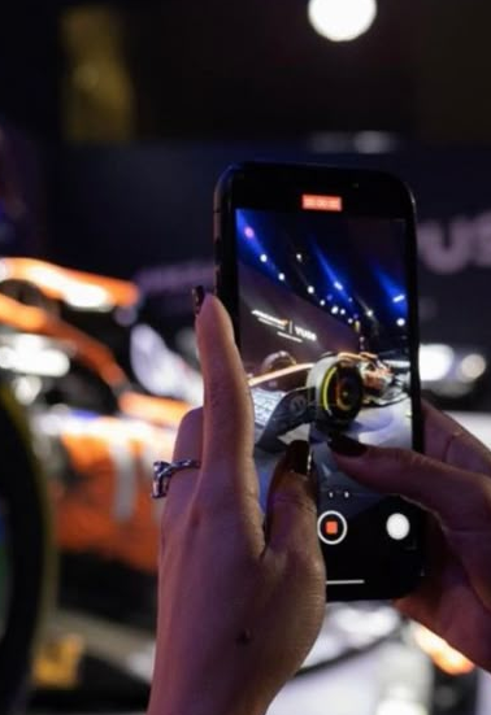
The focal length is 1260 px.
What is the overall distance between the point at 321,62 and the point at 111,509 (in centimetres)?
384

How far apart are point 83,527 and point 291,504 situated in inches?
62.1

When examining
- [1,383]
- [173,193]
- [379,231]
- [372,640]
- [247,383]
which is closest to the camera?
[247,383]

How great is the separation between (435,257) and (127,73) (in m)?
1.49

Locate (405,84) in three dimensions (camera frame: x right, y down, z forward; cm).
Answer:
(67, -114, 539)

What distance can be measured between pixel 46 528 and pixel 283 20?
3860 mm

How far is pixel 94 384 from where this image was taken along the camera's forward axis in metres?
2.20

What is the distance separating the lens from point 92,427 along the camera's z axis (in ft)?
6.80

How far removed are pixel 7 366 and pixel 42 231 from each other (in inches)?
120

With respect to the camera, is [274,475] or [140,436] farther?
[140,436]

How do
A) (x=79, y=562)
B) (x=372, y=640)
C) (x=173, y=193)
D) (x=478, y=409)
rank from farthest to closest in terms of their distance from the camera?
1. (x=173, y=193)
2. (x=478, y=409)
3. (x=372, y=640)
4. (x=79, y=562)

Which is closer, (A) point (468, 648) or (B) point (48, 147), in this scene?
(A) point (468, 648)

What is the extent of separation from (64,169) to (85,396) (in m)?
3.06

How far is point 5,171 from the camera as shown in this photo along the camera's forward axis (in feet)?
10.3

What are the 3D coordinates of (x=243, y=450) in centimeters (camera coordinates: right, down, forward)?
(0, 4, 52)

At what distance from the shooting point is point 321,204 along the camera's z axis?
0.67m

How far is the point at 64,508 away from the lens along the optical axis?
2070mm

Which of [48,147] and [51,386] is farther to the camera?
[48,147]

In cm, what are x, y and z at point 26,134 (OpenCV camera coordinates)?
(-82, -84, 474)

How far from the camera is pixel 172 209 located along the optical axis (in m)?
4.73

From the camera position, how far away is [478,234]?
5.16 metres

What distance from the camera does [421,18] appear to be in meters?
5.30

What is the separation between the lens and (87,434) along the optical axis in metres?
2.06
